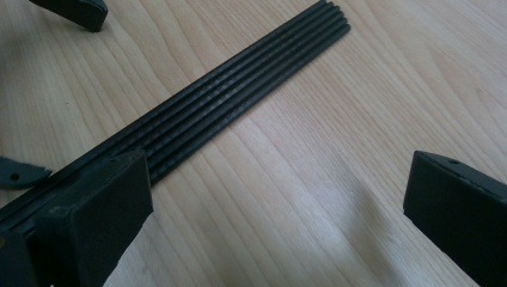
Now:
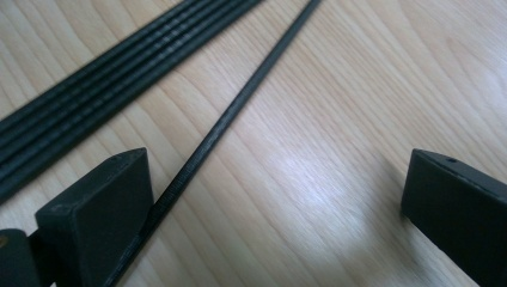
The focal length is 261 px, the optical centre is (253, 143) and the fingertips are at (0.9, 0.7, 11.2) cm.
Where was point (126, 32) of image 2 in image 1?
[195, 74]
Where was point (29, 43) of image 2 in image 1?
[117, 80]
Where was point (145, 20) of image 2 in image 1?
[211, 64]
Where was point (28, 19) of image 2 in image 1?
[117, 61]
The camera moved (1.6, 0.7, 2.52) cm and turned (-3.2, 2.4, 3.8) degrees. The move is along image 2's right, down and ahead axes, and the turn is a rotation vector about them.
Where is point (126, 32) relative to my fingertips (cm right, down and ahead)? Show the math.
Match in image 1: (195, 74)
Lens distortion: small
Without the rotation = (195, 74) rotated by (3.2, -2.4, -3.8) degrees = (177, 62)
Parallax in x = 177 - 126 = 51 px
Pixels from centre = 177 - 253 = -76 px
Depth = (focal length · move right - pixels from centre · move ahead) / parallax = (261 · 1.6 - (-76) · 2.52) / 51 = (417.6 - (-191.52)) / 51 = 609.12 / 51 = 11.9 cm
Right of the camera = (x - centre x) · depth / focal length = (126 - 253) · 11.9 / 261 = -5.8 cm
Down from the camera = (y - centre y) · depth / focal length = (32 - 143) · 11.9 / 261 = -5.1 cm
From the fingertips = (right, down, depth) - fingertips = (-5.8, -5.1, 11.9) - (0.9, 0.7, 11.2) = (-6.7, -5.8, 0.7) cm
Between the fingers? no
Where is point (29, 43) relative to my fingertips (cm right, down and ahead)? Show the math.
Match in image 1: (117, 80)
Lens distortion: small
Without the rotation = (117, 80) rotated by (3.2, -2.4, -3.8) degrees = (96, 73)
Parallax in x = 96 - 29 = 67 px
Pixels from centre = 96 - 253 = -157 px
Depth = (focal length · move right - pixels from centre · move ahead) / parallax = (261 · 1.6 - (-157) · 2.52) / 67 = (417.6 - (-395.64)) / 67 = 813.24 / 67 = 12.1 cm
Right of the camera = (x - centre x) · depth / focal length = (29 - 253) · 12.1 / 261 = -10.4 cm
Down from the camera = (y - centre y) · depth / focal length = (43 - 143) · 12.1 / 261 = -4.6 cm
From the fingertips = (right, down, depth) - fingertips = (-10.4, -4.6, 12.1) - (0.9, 0.7, 11.2) = (-11.3, -5.3, 0.9) cm
Between the fingers? no
